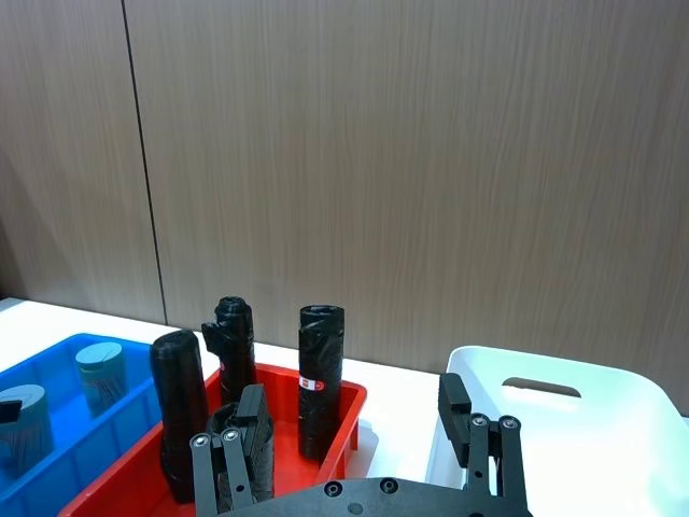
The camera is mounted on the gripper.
Point x=680, y=297 appears at a camera distance of 19.3in.
In the real scene, point x=215, y=337 and point x=458, y=175 are separated by 13.5in, point to point.
Along the camera's viewing axis, point x=404, y=254 is 22.7in out.
The distance between the lens and point x=84, y=439 is 15.1in.
The distance of point x=84, y=439 from point x=680, y=297 is about 25.6in.
The camera sees point x=670, y=295 at a depth of 19.4in.
Of point x=215, y=337 and point x=458, y=175, the one in front from the camera's view is point x=215, y=337.
The distance from the camera to point x=359, y=495 is 3.8in.
